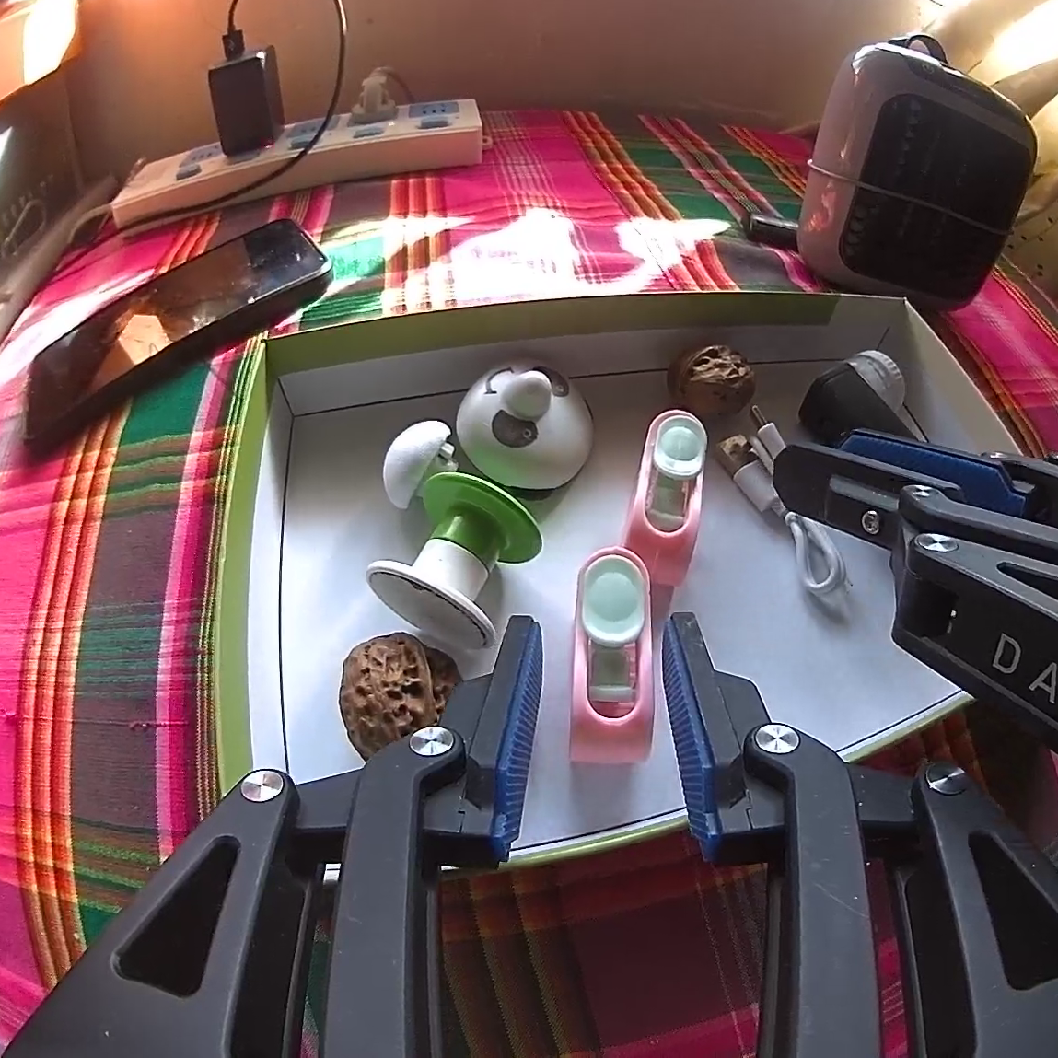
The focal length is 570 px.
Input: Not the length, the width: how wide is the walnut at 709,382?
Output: The breadth of the walnut at 709,382 is about 0.028 m.
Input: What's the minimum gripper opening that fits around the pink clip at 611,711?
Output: Side to side, the width of the pink clip at 611,711 is about 0.017 m.
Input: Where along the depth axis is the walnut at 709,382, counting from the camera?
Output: The image puts the walnut at 709,382 at a depth of 0.171 m.
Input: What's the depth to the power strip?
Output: The distance between the camera and the power strip comes out to 0.277 m.
